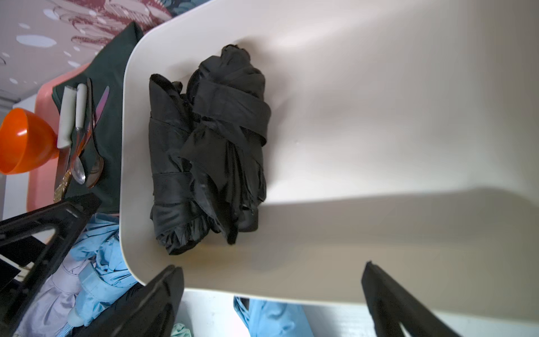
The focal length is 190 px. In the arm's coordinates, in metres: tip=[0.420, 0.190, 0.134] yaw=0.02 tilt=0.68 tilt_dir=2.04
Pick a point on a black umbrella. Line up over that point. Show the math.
Black umbrella: pixel (208, 124)
Where the gripper would land: (307, 232)
Error right in the image ≈ -0.082 m
Error up in the image ≈ 0.100 m
Image right, in the arm's axes = (cos(yaw), sin(yaw)) = (cos(0.02), sin(0.02)) = (1.000, 0.020)
Image up, in the arm's axes = (-sin(yaw), cos(yaw)) = (-0.020, 1.000)
Move = error right × image right + error up × image up = -0.082 × (1.000, 0.020) + 0.100 × (-0.020, 1.000) = (-0.084, 0.098) m
Goal = tip + move = (0.420, 0.190) + (-0.084, 0.098) = (0.336, 0.288) m
Distance to move = √((-0.084)² + 0.098²) = 0.129 m
Already lined up (within 0.02 m)? 0.129 ≥ 0.02, so no
